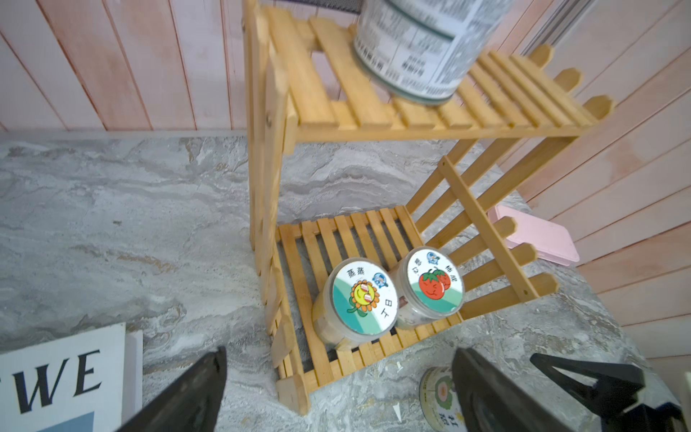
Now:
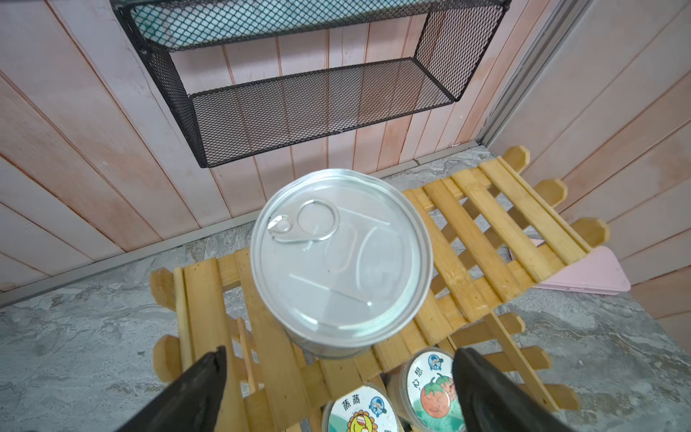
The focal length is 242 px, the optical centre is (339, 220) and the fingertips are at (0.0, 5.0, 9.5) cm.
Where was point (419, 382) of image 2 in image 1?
[418, 270]
